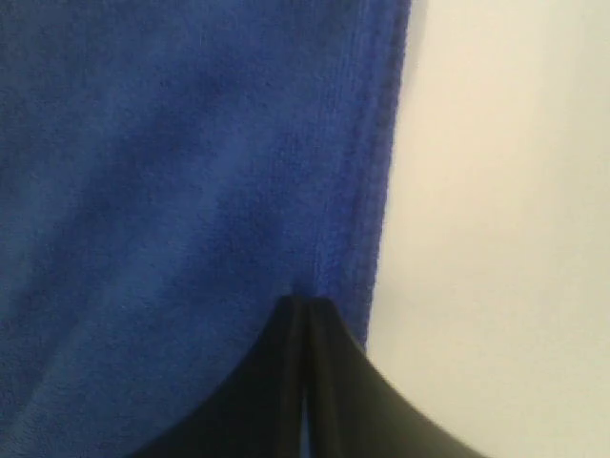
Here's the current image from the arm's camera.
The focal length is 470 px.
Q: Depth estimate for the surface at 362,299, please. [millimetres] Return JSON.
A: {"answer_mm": 128}
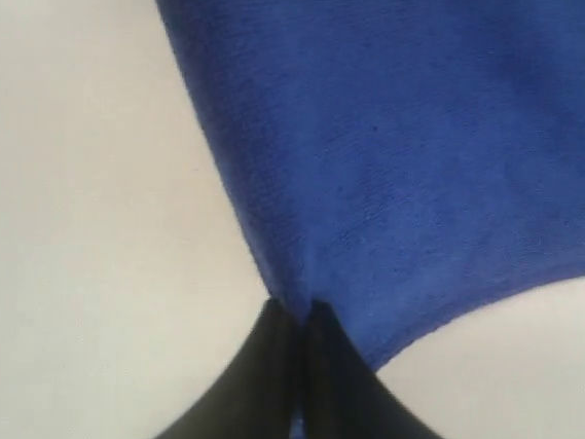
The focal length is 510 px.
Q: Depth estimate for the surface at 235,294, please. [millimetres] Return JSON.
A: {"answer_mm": 177}
